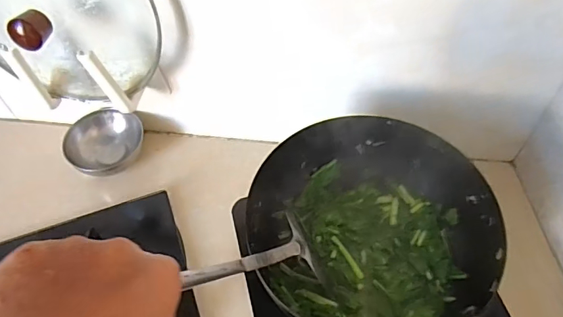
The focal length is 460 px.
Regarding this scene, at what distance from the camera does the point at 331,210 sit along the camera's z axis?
1.870 feet

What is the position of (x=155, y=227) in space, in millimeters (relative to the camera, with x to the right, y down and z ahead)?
(-249, 136, 917)

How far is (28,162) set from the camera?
0.722 metres

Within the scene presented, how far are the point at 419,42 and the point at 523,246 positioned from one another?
30.1 cm

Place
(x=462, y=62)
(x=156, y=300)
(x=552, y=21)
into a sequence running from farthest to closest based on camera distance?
(x=462, y=62) → (x=552, y=21) → (x=156, y=300)

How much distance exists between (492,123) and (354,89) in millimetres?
199

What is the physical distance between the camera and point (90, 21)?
0.576m

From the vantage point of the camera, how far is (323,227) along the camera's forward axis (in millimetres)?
545

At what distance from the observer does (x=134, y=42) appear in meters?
0.578

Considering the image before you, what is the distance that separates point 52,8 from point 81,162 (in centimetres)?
22.1

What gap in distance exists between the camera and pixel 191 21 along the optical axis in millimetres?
563

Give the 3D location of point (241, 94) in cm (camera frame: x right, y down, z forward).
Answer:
(-5.9, -9.3, 67.2)

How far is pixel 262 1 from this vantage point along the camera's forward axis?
546mm

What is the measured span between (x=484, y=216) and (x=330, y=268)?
0.582 feet

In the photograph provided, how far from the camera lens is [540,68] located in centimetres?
54.4

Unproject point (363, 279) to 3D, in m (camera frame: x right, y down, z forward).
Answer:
(0.090, 0.133, 0.510)

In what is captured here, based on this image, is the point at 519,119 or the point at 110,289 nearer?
the point at 110,289

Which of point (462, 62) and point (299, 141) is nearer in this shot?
point (462, 62)

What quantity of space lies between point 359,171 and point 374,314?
0.186 meters

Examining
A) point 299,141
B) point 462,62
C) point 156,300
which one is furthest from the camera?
point 299,141

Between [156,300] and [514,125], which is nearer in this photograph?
[156,300]

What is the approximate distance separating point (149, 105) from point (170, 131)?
0.070 metres

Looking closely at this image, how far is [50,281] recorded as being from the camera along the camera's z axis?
0.663ft
